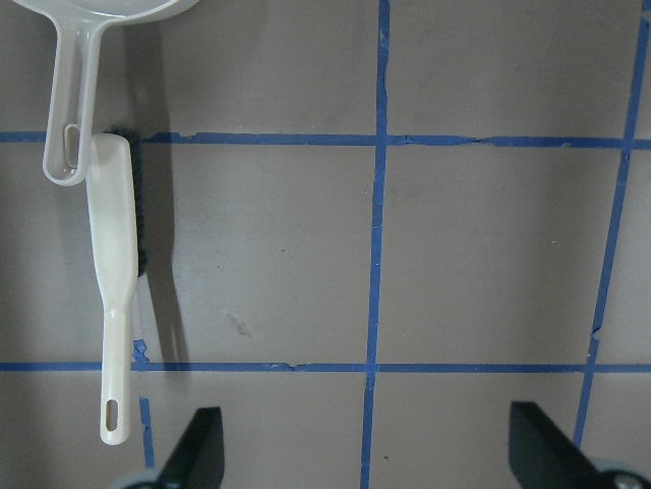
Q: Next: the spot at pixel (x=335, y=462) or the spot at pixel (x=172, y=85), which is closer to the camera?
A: The spot at pixel (x=172, y=85), it seems.
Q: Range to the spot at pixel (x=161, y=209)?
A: Roughly 461 millimeters.
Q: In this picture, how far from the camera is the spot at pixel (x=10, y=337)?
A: I'd say 493 millimeters.
